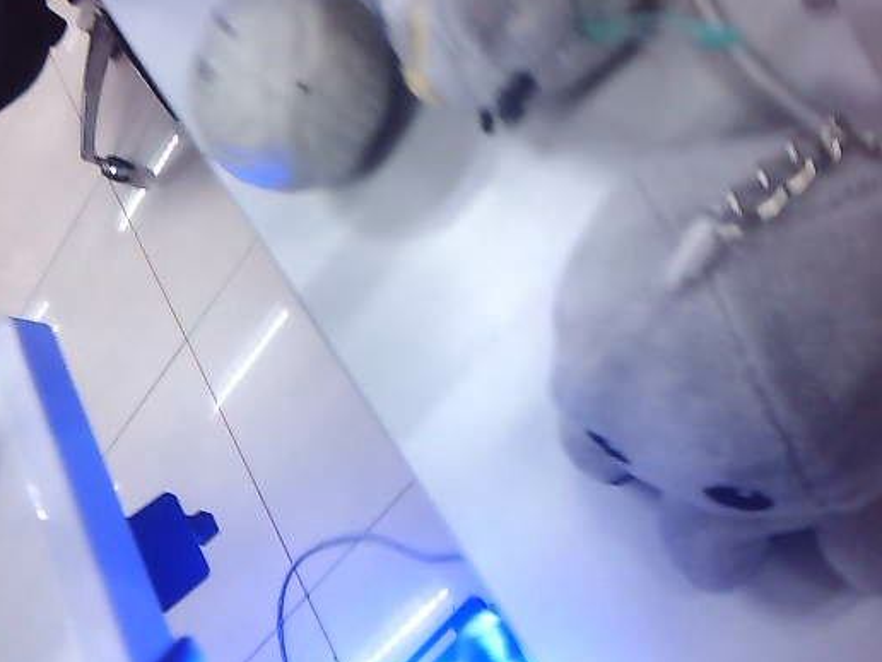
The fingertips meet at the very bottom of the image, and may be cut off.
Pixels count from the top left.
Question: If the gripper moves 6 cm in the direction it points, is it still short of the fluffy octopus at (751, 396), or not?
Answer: no

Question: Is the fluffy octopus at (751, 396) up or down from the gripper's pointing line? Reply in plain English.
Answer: In the gripper frame, the vertical direction toward the fluffy octopus at (751, 396) is up.

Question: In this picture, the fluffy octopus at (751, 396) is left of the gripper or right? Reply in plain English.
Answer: With respect to the fingers, the fluffy octopus at (751, 396) is located on the right.

